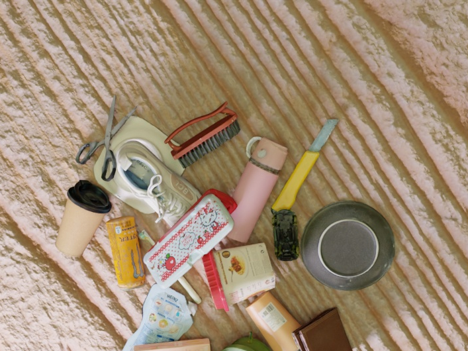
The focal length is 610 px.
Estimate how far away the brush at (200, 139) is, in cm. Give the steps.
Edges: (171, 154), (235, 113)
Physical size across the line of sight ≈ 14.5 cm
Size in pixels = √((235 − 171)² + (154 − 113)²) = 76 px
Depth = focal length × physical size ÷ size in pixels = 610 × 14.5 ÷ 76 = 116.4 cm
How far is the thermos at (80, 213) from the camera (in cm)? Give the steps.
Edges: (98, 186), (57, 249)
Physical size across the line of sight ≈ 15.2 cm
Size in pixels = √((98 − 57)² + (249 − 186)²) = 75 px
Depth = focal length × physical size ÷ size in pixels = 610 × 15.2 ÷ 75 = 123.6 cm
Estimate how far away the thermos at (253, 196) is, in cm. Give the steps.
Edges: (270, 139), (239, 242)
Physical size across the line of sight ≈ 20.6 cm
Size in pixels = √((270 − 239)² + (242 − 139)²) = 108 px
Depth = focal length × physical size ÷ size in pixels = 610 × 20.6 ÷ 108 = 116.4 cm
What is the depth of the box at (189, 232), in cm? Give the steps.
Edges: (232, 198), (153, 279)
Physical size across the line of sight ≈ 21.0 cm
Size in pixels = √((232 − 153)² + (279 − 198)²) = 113 px
Depth = focal length × physical size ÷ size in pixels = 610 × 21.0 ÷ 113 = 113.4 cm
